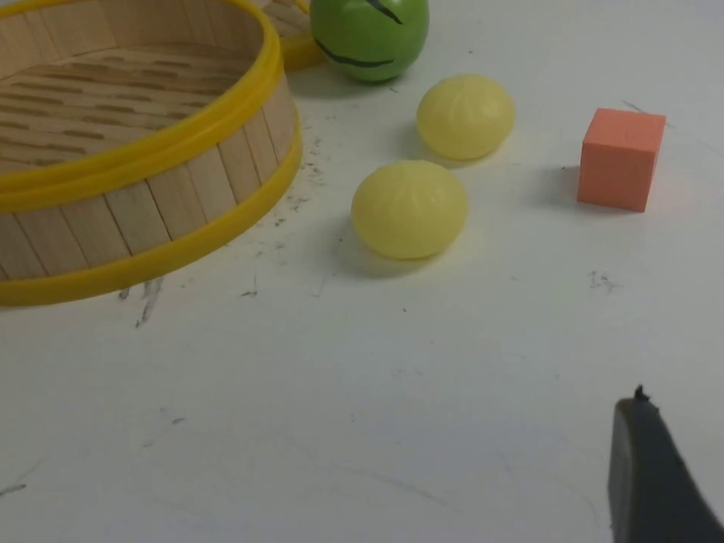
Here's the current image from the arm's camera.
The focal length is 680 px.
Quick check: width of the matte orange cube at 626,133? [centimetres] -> 3.4 cm
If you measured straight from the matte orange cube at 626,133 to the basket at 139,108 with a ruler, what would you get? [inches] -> 10.6 in
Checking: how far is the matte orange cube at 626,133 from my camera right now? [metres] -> 0.329 m
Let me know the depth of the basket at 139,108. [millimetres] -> 393 mm
